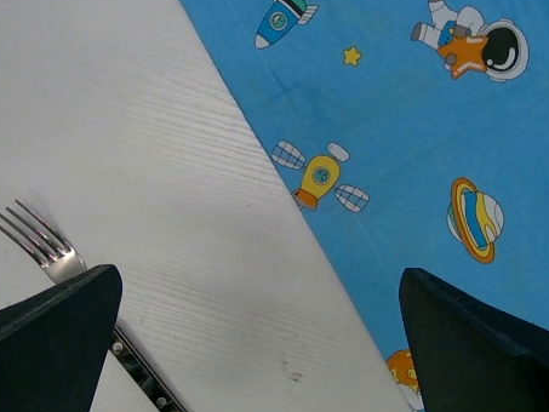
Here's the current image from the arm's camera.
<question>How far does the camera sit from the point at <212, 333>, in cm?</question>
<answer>31 cm</answer>
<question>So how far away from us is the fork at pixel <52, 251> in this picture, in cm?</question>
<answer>31 cm</answer>
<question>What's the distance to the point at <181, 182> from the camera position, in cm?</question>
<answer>31 cm</answer>
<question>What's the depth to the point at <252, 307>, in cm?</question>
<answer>31 cm</answer>
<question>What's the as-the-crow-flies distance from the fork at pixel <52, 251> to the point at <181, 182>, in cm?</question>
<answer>10 cm</answer>
